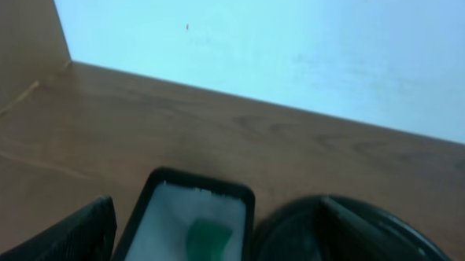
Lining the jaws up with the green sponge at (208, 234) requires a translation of 0.4 inches left and 10.0 inches down.
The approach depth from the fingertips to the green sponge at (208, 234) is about 7.8 inches.
